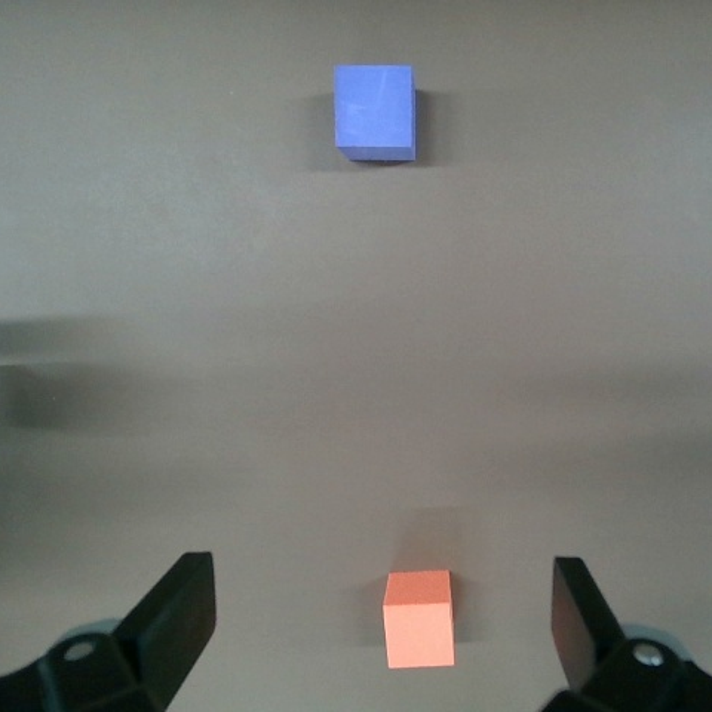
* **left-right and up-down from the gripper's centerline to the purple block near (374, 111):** 2.6 cm to the left; 21.5 cm up
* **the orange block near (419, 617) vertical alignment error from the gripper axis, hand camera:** 21.3 cm down
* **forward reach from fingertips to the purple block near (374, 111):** 30.2 cm
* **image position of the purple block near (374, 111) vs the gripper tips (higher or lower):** higher
